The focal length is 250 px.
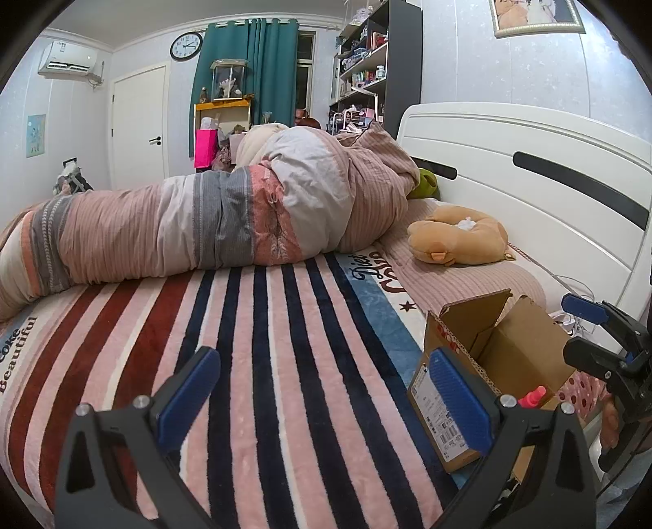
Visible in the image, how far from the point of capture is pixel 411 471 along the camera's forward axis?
0.758 feet

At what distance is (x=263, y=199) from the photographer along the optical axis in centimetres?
58.0

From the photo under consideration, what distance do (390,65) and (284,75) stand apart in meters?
1.61

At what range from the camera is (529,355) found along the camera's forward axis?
246mm

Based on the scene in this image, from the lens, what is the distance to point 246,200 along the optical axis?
1.852 ft

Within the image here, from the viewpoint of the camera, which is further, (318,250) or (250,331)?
(318,250)

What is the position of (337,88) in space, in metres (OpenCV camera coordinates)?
(0.125, -1.966, 2.076)

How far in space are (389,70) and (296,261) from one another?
1380mm

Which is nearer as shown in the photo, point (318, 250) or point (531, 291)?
point (531, 291)

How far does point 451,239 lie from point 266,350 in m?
0.47

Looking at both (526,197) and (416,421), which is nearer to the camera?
(416,421)

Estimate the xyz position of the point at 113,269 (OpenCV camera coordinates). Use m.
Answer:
(-0.540, -0.014, 0.469)

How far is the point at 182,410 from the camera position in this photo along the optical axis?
7.0cm

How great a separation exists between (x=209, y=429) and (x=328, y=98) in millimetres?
3149

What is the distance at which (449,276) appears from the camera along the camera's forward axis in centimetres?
50.7

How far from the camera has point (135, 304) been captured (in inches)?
18.31

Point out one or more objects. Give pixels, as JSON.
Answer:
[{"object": "white headboard", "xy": [530, 171]}]

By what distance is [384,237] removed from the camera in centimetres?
77.4
